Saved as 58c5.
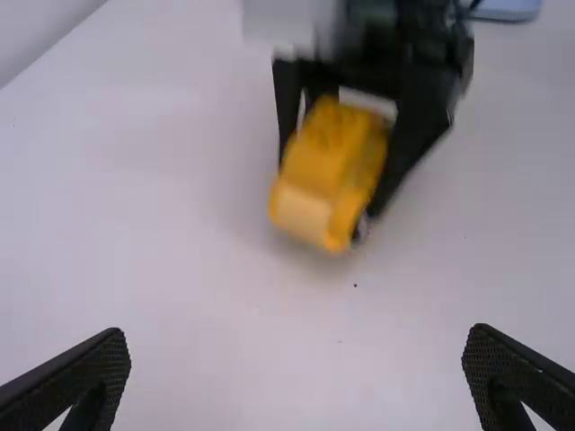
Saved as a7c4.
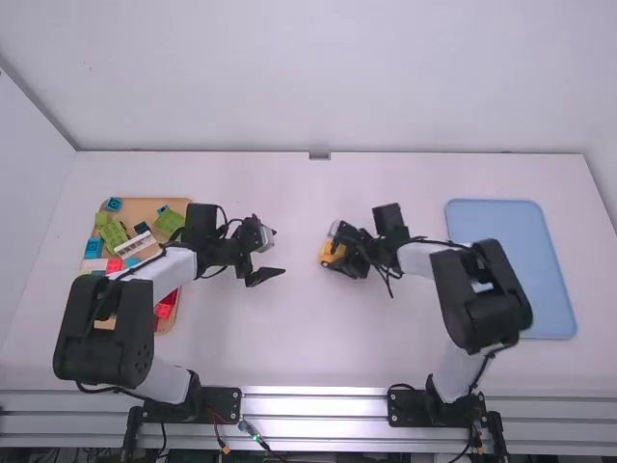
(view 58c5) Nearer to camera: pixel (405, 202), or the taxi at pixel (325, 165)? the taxi at pixel (325, 165)
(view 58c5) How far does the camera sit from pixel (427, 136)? 17.8 centimetres
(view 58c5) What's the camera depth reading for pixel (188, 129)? 32.0 centimetres
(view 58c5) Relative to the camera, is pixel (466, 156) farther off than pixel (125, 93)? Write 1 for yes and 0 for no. 0
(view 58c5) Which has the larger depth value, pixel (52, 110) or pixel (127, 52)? pixel (127, 52)
